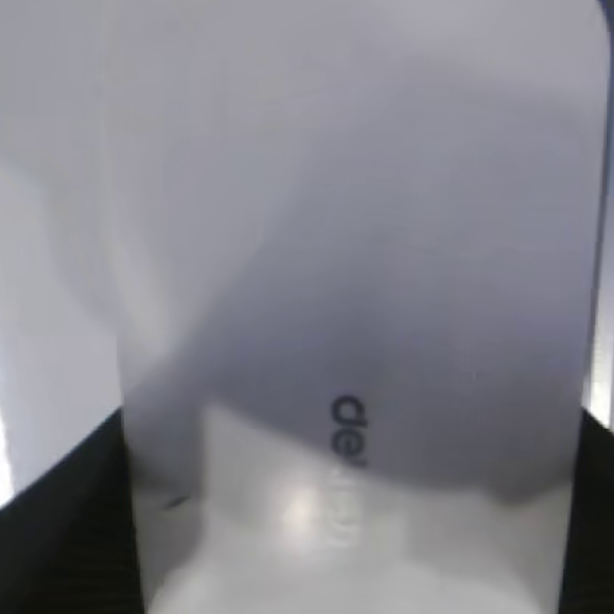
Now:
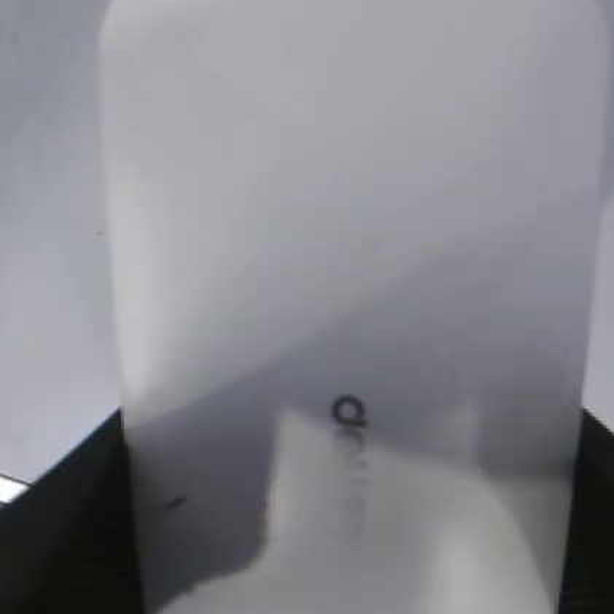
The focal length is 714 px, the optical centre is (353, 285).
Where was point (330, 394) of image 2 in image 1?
moved
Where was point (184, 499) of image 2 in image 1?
moved
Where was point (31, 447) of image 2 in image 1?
out of view
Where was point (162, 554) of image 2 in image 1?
moved
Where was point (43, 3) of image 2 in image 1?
out of view
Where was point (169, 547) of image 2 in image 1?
moved
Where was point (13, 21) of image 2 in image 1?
out of view
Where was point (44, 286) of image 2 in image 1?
out of view
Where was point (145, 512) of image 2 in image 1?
on the gripper
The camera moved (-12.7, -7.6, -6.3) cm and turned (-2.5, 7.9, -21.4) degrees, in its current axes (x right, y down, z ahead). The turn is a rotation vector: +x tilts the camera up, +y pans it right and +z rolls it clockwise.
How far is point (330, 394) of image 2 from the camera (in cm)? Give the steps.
In image 1: it moved, so can't triangulate
Estimated depth ≈ 9.1 cm
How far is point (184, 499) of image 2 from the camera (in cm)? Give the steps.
In image 1: it moved, so can't triangulate
Estimated depth ≈ 9.6 cm
